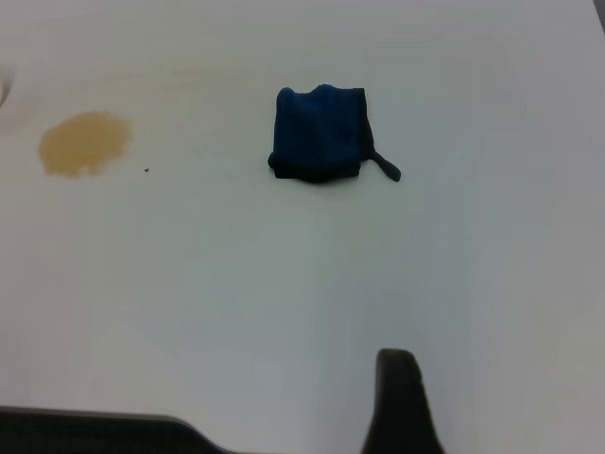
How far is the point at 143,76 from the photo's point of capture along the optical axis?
67.1 centimetres

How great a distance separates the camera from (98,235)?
21.80 inches

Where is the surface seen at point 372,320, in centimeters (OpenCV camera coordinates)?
(6.6, 7.7, 50.4)

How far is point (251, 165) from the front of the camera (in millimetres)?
598

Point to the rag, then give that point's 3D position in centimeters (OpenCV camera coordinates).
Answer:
[319,132], at (2.2, -10.1, 58.5)

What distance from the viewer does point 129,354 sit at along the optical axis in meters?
0.49

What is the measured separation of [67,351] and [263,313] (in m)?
0.17

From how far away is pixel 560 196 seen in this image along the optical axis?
1.887 ft

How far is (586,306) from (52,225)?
19.60 inches

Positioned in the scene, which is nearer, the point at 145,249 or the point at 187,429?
the point at 187,429

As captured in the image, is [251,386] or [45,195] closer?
[251,386]

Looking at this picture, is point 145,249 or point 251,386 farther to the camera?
point 145,249

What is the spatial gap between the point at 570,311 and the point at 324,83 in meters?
0.35

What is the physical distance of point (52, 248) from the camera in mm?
546

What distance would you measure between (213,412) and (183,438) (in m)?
0.03

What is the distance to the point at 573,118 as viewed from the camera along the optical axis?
631 millimetres

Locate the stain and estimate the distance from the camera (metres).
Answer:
(84,142), 0.616 metres

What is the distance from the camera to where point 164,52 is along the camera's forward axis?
693 millimetres

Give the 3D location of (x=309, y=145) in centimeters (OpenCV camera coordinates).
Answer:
(1.2, -8.8, 58.2)
